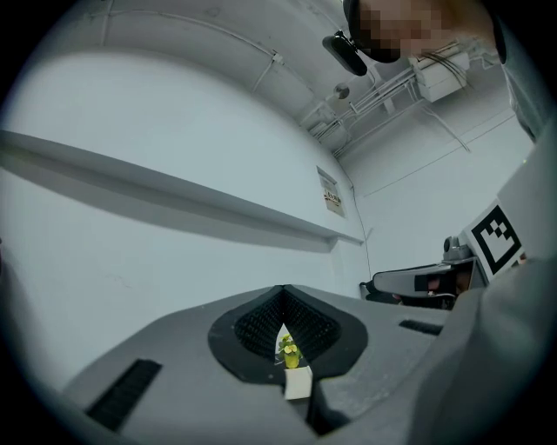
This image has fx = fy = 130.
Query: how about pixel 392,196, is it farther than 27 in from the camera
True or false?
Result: true
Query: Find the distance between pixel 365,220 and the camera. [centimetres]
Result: 164.2 cm
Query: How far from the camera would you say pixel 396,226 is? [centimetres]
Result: 133.6 cm
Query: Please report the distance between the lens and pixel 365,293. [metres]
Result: 1.224 m
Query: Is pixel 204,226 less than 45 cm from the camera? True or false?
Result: false
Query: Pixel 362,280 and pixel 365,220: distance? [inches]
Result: 32.4 in
